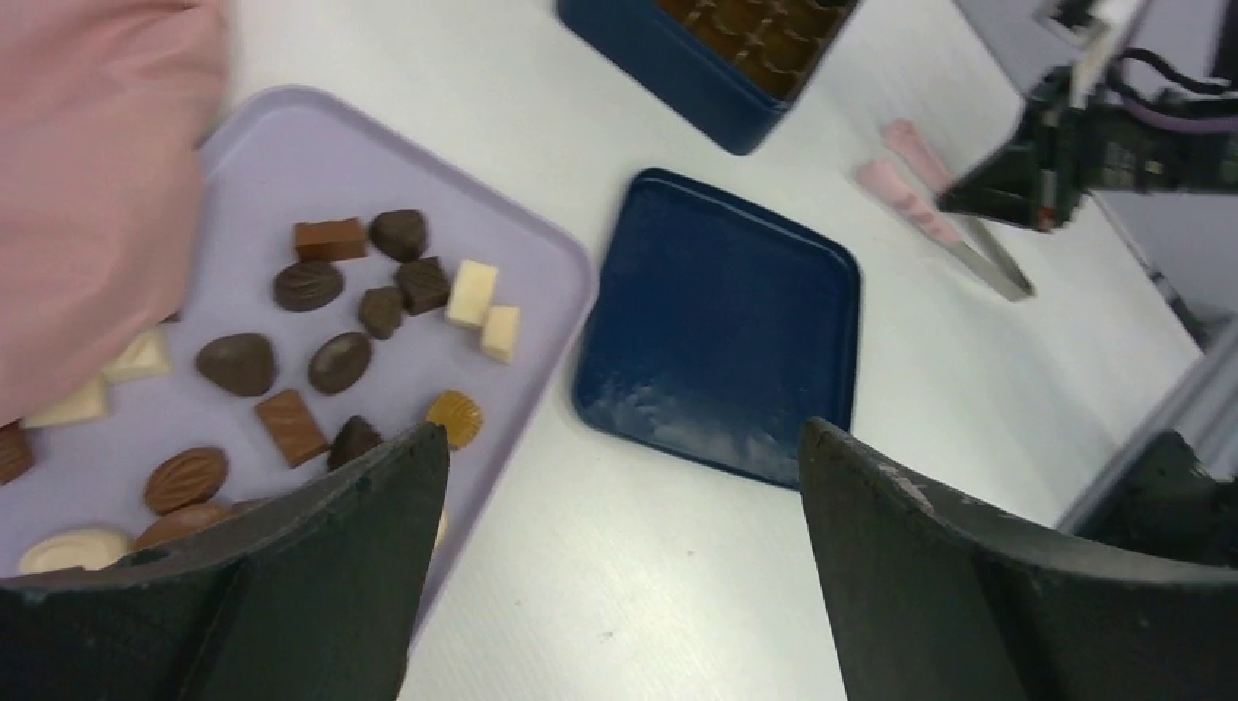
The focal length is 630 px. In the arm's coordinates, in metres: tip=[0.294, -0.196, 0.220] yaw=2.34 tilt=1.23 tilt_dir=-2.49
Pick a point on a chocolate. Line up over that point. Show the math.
Chocolate: pixel (234, 361)
Where the gripper would land: (509, 511)
Offset right in the image ≈ -0.136 m
Offset up in the image ≈ 0.064 m
Image right, in the arm's axes = (cos(yaw), sin(yaw)) = (cos(2.34), sin(2.34)) = (-0.696, 0.718)
Image up, in the arm's axes = (-sin(yaw), cos(yaw)) = (-0.718, -0.696)
Move = offset right × image right + offset up × image up = -0.136 × (-0.696, 0.718) + 0.064 × (-0.718, -0.696) = (0.049, -0.142) m
New position = tip + move = (0.294, -0.196) + (0.049, -0.142) = (0.343, -0.338) m
Length of the move = √(0.049² + (-0.142)²) = 0.150 m
Already lined up (within 0.02 m)? 0.150 ≥ 0.02, so no
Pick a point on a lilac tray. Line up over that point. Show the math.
Lilac tray: pixel (307, 164)
Where the gripper would land: (509, 511)
Offset right in the image ≈ -0.125 m
Offset up in the image ≈ 0.187 m
Image right, in the arm's axes = (cos(yaw), sin(yaw)) = (cos(2.34), sin(2.34)) = (-0.696, 0.718)
Image up, in the arm's axes = (-sin(yaw), cos(yaw)) = (-0.718, -0.696)
Move = offset right × image right + offset up × image up = -0.125 × (-0.696, 0.718) + 0.187 × (-0.718, -0.696) = (-0.047, -0.220) m
New position = tip + move = (0.294, -0.196) + (-0.047, -0.220) = (0.247, -0.416) m
Length of the move = √((-0.047)² + (-0.220)²) = 0.225 m
Already lined up (within 0.02 m)? 0.225 ≥ 0.02, so no
